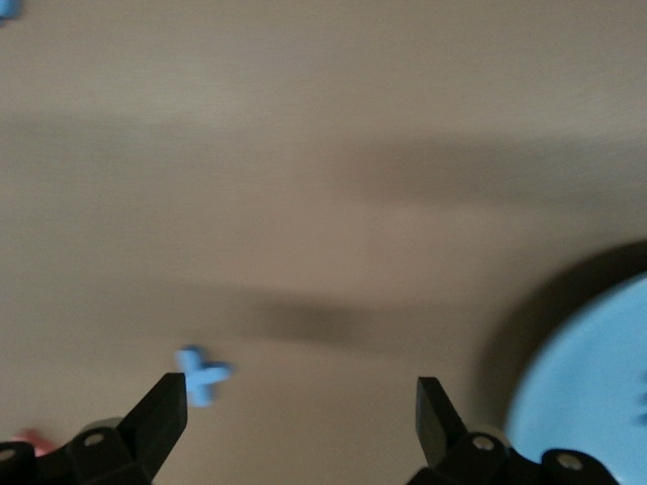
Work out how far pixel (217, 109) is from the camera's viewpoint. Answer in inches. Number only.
7.7
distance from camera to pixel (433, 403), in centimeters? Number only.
12.8
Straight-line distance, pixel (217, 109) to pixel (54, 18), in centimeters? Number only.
8.9
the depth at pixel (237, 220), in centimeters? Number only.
21.1
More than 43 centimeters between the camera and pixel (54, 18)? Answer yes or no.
no
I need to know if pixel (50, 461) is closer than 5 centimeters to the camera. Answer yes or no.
no
